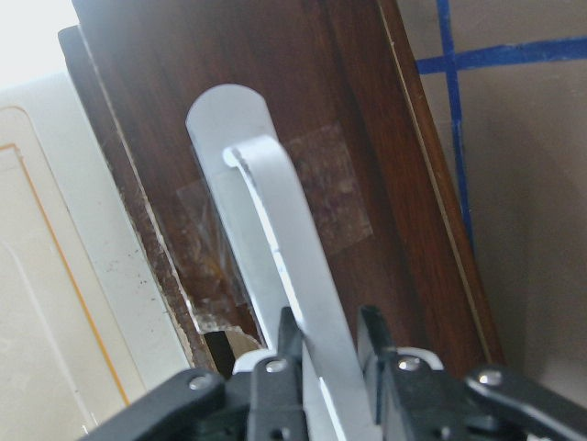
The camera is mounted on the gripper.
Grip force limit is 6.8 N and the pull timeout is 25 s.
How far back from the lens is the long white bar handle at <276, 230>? 135 millimetres
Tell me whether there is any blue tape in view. Yes, there is.
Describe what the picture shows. A dark gripper is at a long white handle mounted on a dark brown wooden panel, with a white panel on the left and blue tape lines on the right.
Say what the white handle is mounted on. A dark brown wooden panel
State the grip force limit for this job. 6.8 N
